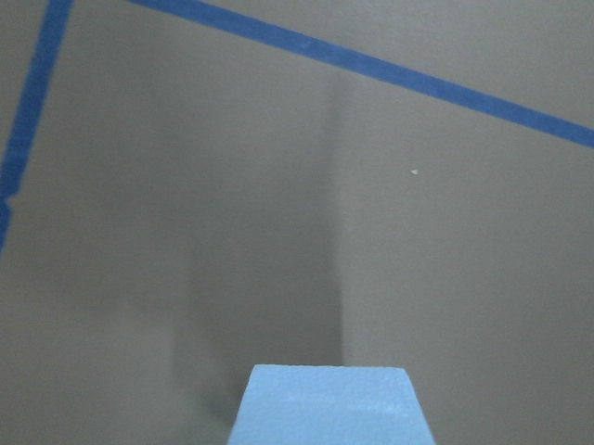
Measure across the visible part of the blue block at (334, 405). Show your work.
Actual span ≈ 5.5 cm
Endpoints: (241, 405), (419, 405)
Span in pixels = 419 − 241 = 178 px
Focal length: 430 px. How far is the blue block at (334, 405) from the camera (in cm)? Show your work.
Distance from the camera = focal length × actual span ÷ span in pixels = 430 × 5.5 ÷ 178 = 13.3 cm
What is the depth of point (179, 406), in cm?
18.0
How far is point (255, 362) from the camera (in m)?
0.188
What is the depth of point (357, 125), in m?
0.203
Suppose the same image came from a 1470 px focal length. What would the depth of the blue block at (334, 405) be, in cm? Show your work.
Distance from the camera = focal length × actual span ÷ span in pixels = 1470 × 5.5 ÷ 178 = 45.4 cm
